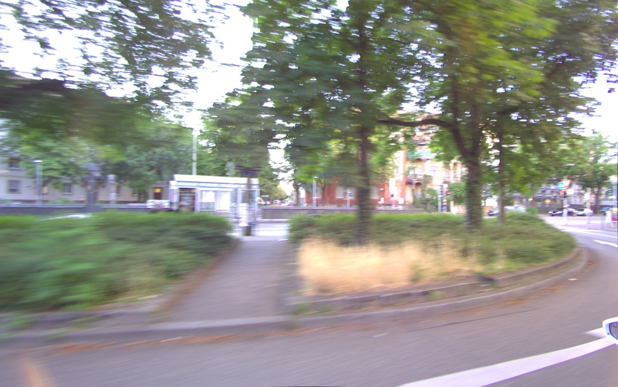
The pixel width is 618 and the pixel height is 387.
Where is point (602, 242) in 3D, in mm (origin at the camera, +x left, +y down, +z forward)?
(-12996, 1978, 14174)

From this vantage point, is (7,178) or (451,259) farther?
(7,178)

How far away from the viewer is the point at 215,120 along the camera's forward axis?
5.25 metres

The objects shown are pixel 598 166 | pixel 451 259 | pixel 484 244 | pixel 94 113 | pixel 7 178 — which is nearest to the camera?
pixel 451 259

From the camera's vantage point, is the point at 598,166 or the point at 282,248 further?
the point at 598,166

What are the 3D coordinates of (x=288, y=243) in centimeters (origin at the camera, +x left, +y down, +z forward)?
(65, 129, 900)

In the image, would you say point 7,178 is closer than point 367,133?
No

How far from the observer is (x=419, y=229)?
997 centimetres

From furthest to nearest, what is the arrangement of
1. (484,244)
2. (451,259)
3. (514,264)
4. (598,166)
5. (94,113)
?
(598,166) → (484,244) → (94,113) → (514,264) → (451,259)

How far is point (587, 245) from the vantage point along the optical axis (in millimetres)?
12915

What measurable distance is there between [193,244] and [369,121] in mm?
4629

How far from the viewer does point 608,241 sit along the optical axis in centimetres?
1432

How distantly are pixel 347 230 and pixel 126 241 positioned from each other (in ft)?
18.7

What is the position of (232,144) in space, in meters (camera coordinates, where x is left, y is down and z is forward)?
(1.39, -0.86, 5.56)

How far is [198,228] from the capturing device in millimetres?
7460

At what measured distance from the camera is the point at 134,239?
20.4 ft

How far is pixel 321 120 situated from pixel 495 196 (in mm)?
13903

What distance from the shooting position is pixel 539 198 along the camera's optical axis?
243 feet

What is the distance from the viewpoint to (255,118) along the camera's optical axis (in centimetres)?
570

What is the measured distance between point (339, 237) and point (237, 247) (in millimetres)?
2823

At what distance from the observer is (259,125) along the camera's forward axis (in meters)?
5.33

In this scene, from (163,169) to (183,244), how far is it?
39321mm

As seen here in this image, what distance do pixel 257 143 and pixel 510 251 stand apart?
20.8 ft
